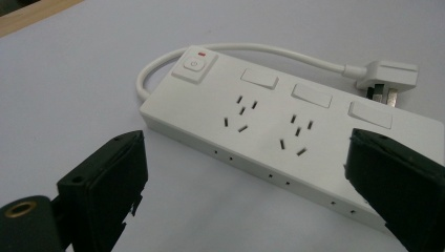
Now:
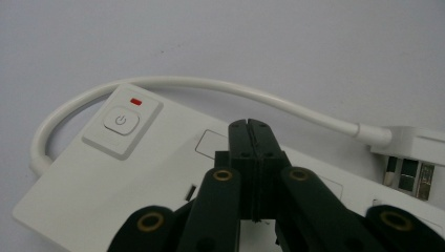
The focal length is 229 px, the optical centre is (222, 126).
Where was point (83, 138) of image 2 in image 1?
[172, 73]
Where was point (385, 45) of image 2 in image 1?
[373, 21]
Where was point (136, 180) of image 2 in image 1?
[207, 93]
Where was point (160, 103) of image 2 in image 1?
[216, 55]
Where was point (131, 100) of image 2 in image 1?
[198, 53]
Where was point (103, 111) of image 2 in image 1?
[182, 59]
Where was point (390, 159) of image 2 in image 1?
[369, 89]
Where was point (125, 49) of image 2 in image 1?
[184, 30]
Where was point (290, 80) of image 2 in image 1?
[301, 46]
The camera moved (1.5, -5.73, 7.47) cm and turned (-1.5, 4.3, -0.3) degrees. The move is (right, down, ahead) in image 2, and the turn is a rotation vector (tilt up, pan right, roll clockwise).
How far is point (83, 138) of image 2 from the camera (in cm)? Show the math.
Same point in image 1: (172, 73)
Lens distortion: small
With the camera's turn undone = (172, 73) rotated by (1.5, -4.3, 0.3) degrees = (154, 65)
Disparity in y = 65 - 138 = -73 px
Pixels from centre = 65 - 126 = -61 px
Depth = (focal length * move down - pixels from centre * move ahead) / disparity = (229 * (-5.73) - (-61) * 7.47) / (-73) = (-1312.17 - (-455.67)) / (-73) = -856.5 / (-73) = 11.7 cm
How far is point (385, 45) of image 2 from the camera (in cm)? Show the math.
Same point in image 1: (373, 21)
Lens distortion: small
With the camera's turn undone = (373, 21) rotated by (1.5, -4.3, 0.3) degrees = (352, 19)
Disparity in x = 352 - 385 = -33 px
Pixels from centre = 352 - 222 = 130 px
Depth = (focal length * move right - pixels from centre * move ahead) / disparity = (229 * 1.5 - 130 * 7.47) / (-33) = (343.5 - 971.1) / (-33) = -627.6 / (-33) = 19.0 cm
